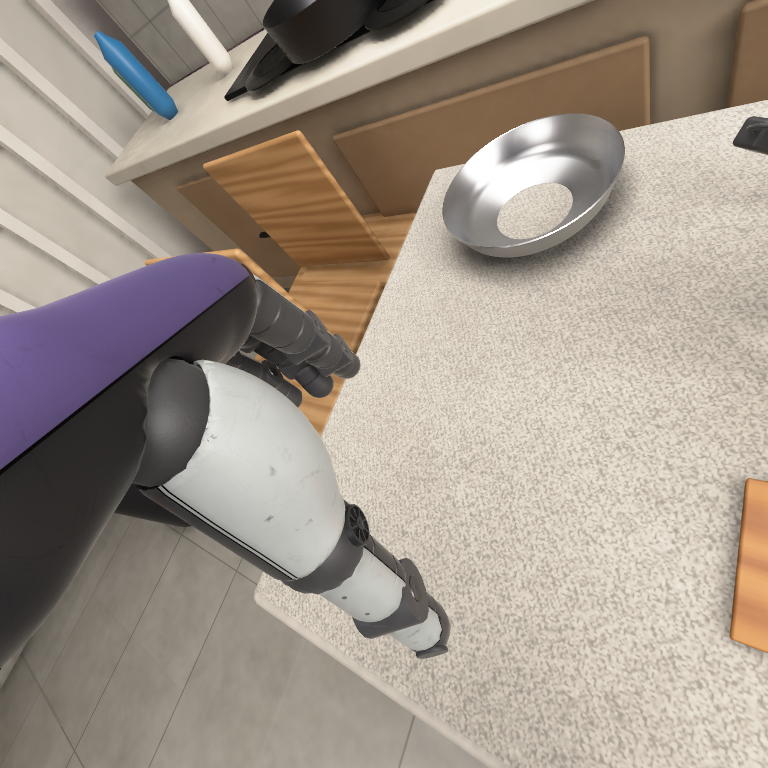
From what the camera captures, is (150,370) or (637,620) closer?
(150,370)

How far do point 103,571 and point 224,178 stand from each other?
6.805 ft

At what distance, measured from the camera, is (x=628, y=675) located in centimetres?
42.1

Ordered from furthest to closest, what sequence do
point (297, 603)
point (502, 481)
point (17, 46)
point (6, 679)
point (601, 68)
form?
point (6, 679) → point (17, 46) → point (601, 68) → point (297, 603) → point (502, 481)

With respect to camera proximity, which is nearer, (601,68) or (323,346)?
(323,346)

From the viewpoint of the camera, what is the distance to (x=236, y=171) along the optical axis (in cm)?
122.9

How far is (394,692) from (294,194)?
3.991ft

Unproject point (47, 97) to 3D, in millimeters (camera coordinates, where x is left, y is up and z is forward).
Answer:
(1600, 1362, 1972)

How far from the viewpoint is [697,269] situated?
1.866ft

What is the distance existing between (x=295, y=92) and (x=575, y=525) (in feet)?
4.072

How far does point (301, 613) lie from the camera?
2.079ft

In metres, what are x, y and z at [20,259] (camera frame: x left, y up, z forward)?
(1.759, 0.602, 2.007)

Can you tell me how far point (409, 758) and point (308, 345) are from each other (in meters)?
1.364

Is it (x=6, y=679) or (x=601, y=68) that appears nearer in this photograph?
(x=601, y=68)

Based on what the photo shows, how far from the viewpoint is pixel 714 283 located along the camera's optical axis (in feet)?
1.803

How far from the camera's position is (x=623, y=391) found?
0.546 m

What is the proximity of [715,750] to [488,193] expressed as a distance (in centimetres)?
84.5

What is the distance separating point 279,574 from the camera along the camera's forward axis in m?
0.151

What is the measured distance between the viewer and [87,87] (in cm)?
213.3

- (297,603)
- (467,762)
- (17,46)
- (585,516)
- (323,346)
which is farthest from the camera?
(17,46)

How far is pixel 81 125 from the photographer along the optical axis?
2077 millimetres

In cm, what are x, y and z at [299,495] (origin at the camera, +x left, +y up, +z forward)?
(2.8, -3.7, 13.8)

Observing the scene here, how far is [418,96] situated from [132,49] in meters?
2.193
